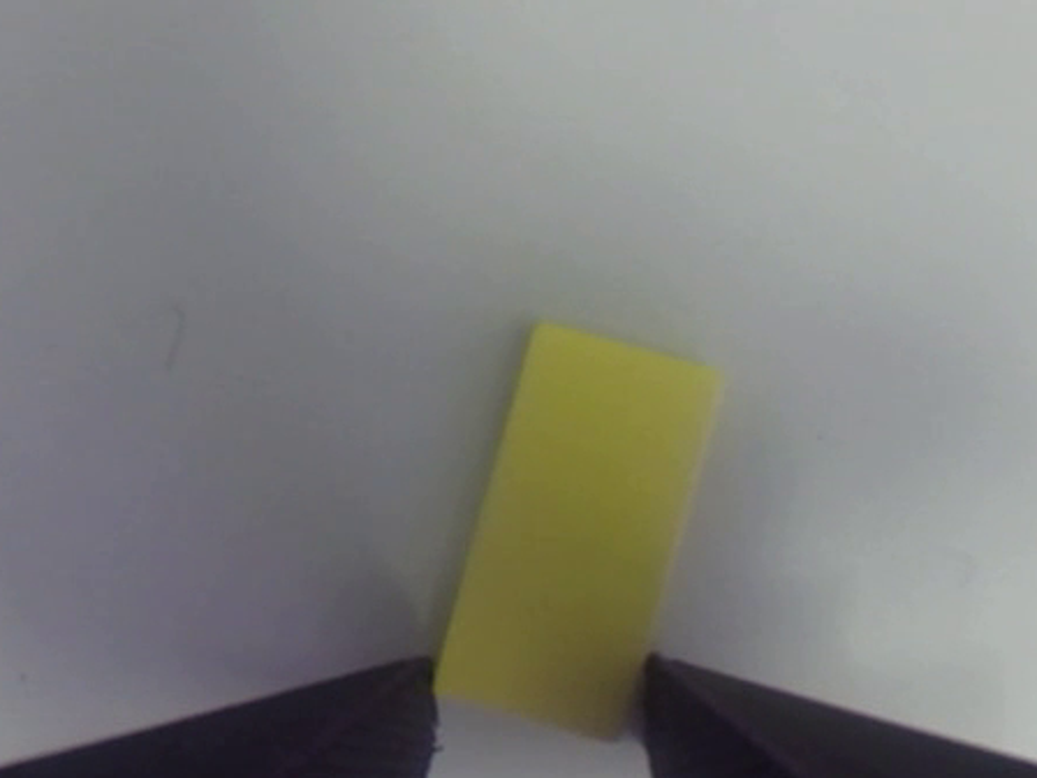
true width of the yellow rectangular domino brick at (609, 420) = 0.022 m
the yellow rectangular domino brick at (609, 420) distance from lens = 0.117 m
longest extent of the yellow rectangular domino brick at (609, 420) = 0.044 m
